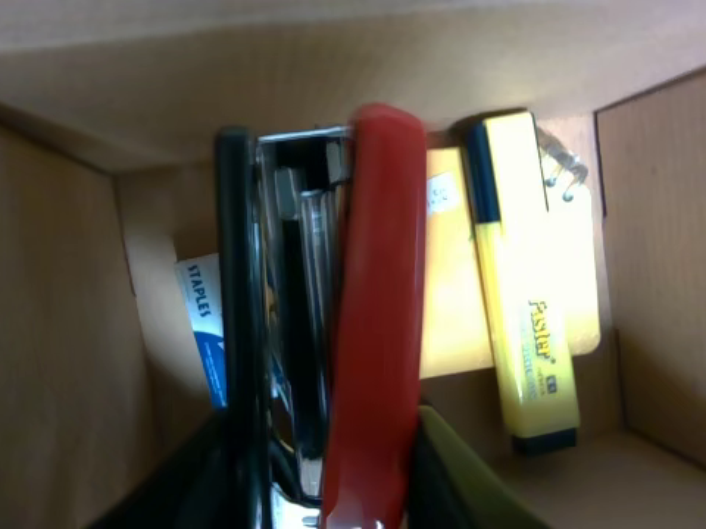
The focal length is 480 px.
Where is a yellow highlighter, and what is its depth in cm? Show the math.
Position in the image: (515, 249)
Edges: (497, 116), (547, 452)
Apparent span = √((547 - 497)² + (452 - 116)²) = 340 px
Actual span ≈ 11.3 cm
Distance from the camera = focal length · actual span / apparent span = 480 · 11.3 / 340 = 16.0 cm
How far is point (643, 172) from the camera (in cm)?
16.3
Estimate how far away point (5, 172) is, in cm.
9.2
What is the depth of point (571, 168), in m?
0.165
